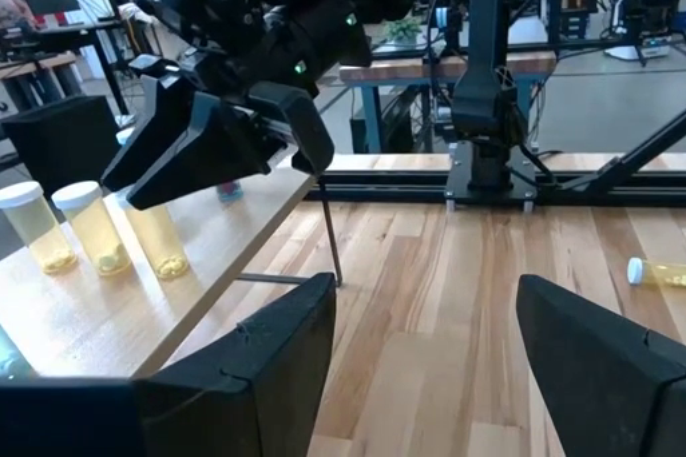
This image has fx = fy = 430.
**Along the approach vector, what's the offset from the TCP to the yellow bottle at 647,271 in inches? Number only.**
12.0

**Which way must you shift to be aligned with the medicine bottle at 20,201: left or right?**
left

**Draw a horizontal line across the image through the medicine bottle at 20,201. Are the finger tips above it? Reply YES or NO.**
NO

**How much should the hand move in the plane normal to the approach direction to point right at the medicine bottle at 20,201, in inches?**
10.2 to the left, then 1.2 down

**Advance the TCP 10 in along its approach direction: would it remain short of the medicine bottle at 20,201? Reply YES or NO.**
NO

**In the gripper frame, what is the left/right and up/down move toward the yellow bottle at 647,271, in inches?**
9.8 to the right, then 5.8 down

